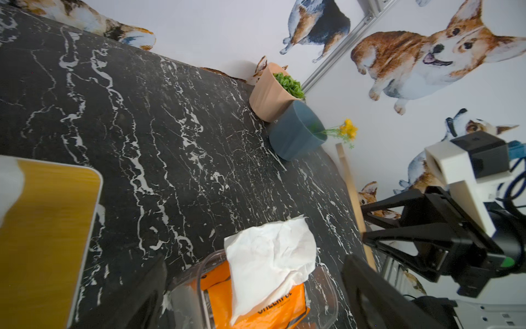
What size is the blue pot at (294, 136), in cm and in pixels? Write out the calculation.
Real size ≈ 16.3 cm
Edges: (274, 151), (315, 115)
Size in the image = sqrt((315 - 274)^2 + (151 - 115)^2) = 55 px
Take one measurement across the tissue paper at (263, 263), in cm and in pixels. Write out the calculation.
Real size ≈ 8.1 cm
Edges: (248, 228), (279, 297)
Size in the image = sqrt((279 - 248)^2 + (297 - 228)^2) = 76 px
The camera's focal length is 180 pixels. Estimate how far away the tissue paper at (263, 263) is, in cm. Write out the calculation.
Distance from the camera = focal length * real size / size in the image = 180 * 8.1 / 76 = 19.2 cm
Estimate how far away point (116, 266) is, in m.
0.207
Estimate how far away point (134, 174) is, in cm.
27.0
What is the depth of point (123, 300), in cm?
6.5
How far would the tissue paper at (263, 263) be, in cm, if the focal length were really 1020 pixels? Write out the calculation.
Distance from the camera = focal length * real size / size in the image = 1020 * 8.1 / 76 = 108.7 cm
